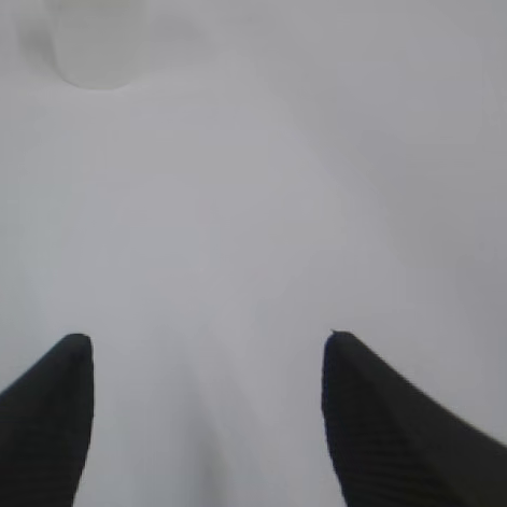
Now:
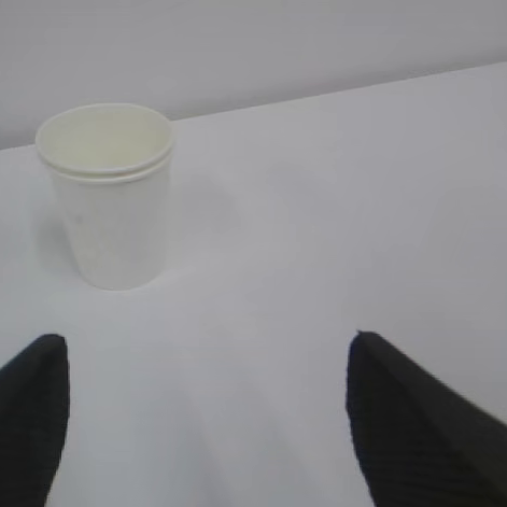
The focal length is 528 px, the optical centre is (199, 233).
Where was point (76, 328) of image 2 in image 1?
[53, 110]
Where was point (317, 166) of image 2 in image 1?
[286, 12]
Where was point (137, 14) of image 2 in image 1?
out of view
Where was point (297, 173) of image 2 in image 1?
[267, 16]
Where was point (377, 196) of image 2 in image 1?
[336, 41]
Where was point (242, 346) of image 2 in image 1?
[198, 135]
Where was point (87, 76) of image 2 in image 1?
out of view
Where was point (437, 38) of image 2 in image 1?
out of view
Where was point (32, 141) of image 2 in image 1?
out of view
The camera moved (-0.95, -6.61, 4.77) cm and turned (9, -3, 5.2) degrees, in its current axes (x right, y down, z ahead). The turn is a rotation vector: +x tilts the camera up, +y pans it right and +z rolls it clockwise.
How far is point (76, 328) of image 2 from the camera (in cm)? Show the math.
Match in image 1: (53, 110)
Lens distortion: small
With the camera's turn undone = (53, 110) rotated by (-9, 3, -5.2) degrees = (79, 208)
Disparity in y = 208 - 328 = -120 px
Pixels from centre = 208 - 233 = -25 px
Depth = (focal length · move down - pixels from centre · move ahead) / disparity = (528 · (-6.61) - (-25) · 4.77) / (-120) = (-3490.08 - (-119.25)) / (-120) = -3370.83 / (-120) = 28.1 cm
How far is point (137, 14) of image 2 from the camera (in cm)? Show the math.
Match in image 1: out of view, so can't triangulate
Depth ≈ 42.1 cm
